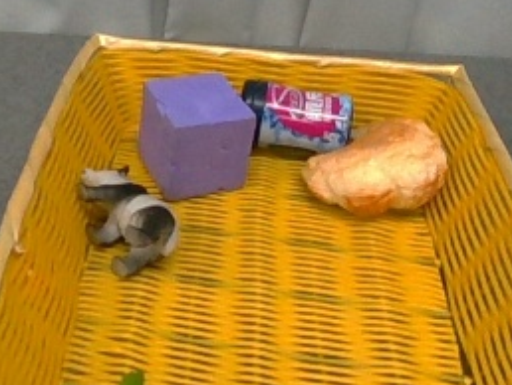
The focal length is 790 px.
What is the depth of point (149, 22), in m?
0.731
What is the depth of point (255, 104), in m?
0.556
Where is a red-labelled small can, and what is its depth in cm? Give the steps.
Pixel: (292, 116)
Endpoints: (293, 145), (299, 90)
Span in pixels = sqrt((299 - 293)^2 + (145 - 90)^2) = 55 px
Real span: about 3.9 cm
Depth = focal length * real span / span in pixels = 790 * 3.9 / 55 = 56.0 cm
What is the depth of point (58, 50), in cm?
71.2
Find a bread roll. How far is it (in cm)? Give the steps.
Pixel: (393, 165)
Endpoints: (330, 201), (439, 141)
Span in pixels = sqrt((439 - 330)^2 + (201 - 141)^2) = 124 px
Real span: about 8.1 cm
Depth = focal length * real span / span in pixels = 790 * 8.1 / 124 = 51.6 cm
